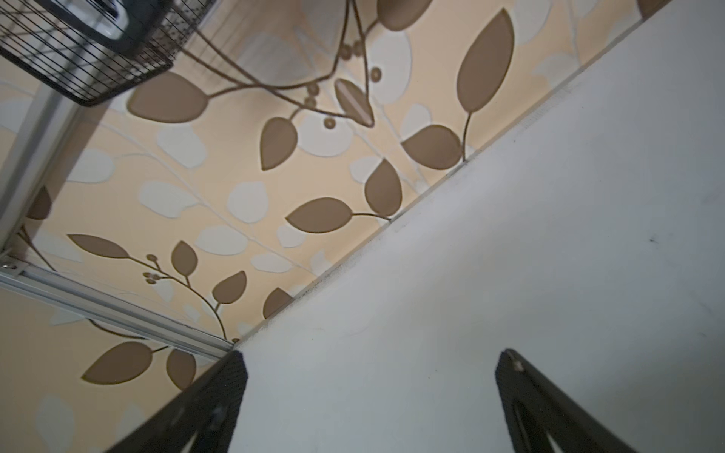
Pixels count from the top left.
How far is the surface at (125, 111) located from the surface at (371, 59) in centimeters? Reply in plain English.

The surface at (125, 111) and the surface at (371, 59) are 33.3 cm apart.

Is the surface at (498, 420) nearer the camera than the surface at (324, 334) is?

Yes

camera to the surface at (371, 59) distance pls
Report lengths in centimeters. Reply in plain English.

The surface at (371, 59) has a depth from the camera of 33.8 cm.

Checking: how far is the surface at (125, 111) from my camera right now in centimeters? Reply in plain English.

From where the picture was taken, the surface at (125, 111) is about 33.6 cm away.

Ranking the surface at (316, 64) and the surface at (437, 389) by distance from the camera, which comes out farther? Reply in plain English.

Between the surface at (316, 64) and the surface at (437, 389), the object deeper in the scene is the surface at (316, 64).

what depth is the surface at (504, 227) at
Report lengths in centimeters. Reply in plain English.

The z-distance from the camera to the surface at (504, 227) is 29.4 cm.

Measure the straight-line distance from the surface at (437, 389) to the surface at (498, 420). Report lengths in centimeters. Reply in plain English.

The surface at (437, 389) and the surface at (498, 420) are 5.6 cm apart.

